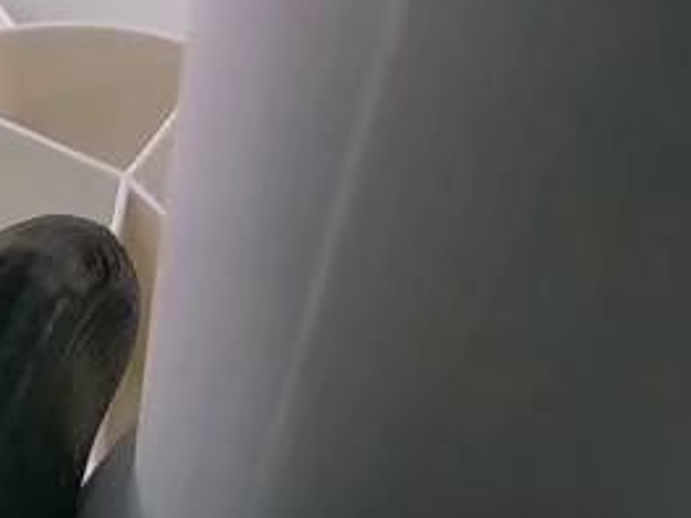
<question>Is the surface at (1, 32) nearer to the camera than the surface at (357, 45), or the other way round?</question>
<answer>the surface at (357, 45)</answer>
<question>Is the surface at (349, 129) nearer to the camera than the surface at (32, 79), or the other way round?</question>
<answer>the surface at (349, 129)</answer>
<question>Is the surface at (30, 139) nearer to the camera than the surface at (100, 257), or the other way round?</question>
<answer>the surface at (100, 257)</answer>
<question>From the camera, how far is the surface at (77, 354)?</question>
<answer>7.2 centimetres</answer>
<question>What's the 3D distance the surface at (357, 45) to the surface at (1, 32)?</question>
<answer>10.2 centimetres</answer>
<question>How far is it from the surface at (349, 129) over to the surface at (30, 139)?</question>
<answer>8.8 centimetres</answer>
